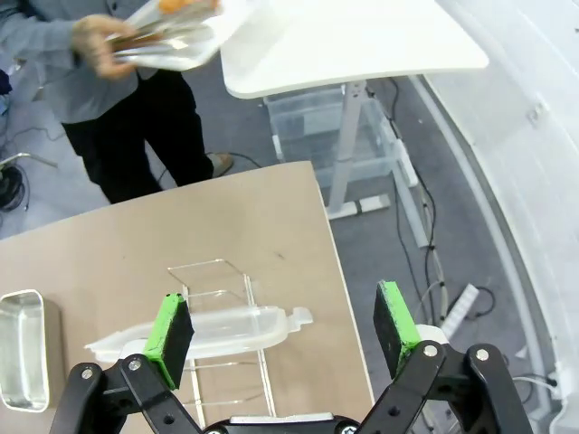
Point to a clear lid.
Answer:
(204, 332)

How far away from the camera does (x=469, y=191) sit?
1511 millimetres

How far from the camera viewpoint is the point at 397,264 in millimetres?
1372

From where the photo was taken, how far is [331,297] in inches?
17.19

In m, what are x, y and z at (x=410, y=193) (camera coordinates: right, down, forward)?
(0.562, -0.141, 1.509)

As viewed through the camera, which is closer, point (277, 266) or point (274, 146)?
point (277, 266)

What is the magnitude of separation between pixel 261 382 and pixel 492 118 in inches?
55.85

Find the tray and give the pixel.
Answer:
(180, 32)

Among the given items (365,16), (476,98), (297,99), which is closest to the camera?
(365,16)

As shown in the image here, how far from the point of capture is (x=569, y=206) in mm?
887

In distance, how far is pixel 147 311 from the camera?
424mm

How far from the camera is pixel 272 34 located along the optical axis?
27.28 inches

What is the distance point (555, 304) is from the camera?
1031mm

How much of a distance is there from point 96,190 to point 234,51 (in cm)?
133.3

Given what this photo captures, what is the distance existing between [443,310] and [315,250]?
3.422 ft

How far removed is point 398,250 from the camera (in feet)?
4.603

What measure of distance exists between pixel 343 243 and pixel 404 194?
398 millimetres

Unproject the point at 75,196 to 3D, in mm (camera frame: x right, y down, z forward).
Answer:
(-1224, -150, 1561)

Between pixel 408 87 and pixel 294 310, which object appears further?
pixel 408 87
